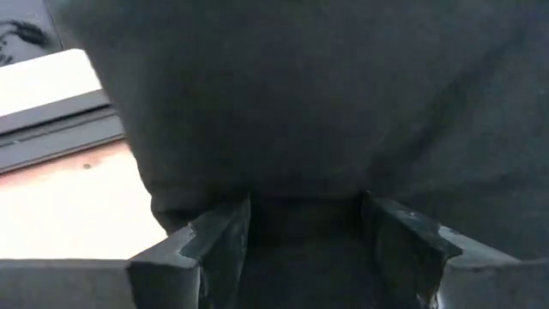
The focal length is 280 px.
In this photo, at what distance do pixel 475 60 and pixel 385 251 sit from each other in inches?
3.19

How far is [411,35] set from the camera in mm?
93

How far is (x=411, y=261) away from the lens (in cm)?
7.2

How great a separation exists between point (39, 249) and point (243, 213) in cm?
9.8

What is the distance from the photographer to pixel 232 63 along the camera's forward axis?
3.26 inches

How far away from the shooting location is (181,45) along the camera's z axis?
0.258 ft

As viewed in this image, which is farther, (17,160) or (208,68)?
(17,160)

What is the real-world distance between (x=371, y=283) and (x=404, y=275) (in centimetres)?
3.6

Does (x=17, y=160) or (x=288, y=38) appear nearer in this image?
(x=288, y=38)

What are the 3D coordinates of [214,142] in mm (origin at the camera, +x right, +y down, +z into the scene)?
(-21, -5, 93)

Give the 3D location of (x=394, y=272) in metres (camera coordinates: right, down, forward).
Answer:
(0.034, 0.034, 0.081)

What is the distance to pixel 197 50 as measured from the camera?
0.080 m

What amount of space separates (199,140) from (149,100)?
0.063 feet

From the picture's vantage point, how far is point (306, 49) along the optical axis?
8.5 cm

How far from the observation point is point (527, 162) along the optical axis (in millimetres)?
118

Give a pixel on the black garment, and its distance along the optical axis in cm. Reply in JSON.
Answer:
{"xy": [344, 102], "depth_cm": 9.5}

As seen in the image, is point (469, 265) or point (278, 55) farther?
point (278, 55)

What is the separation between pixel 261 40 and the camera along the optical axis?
81 millimetres
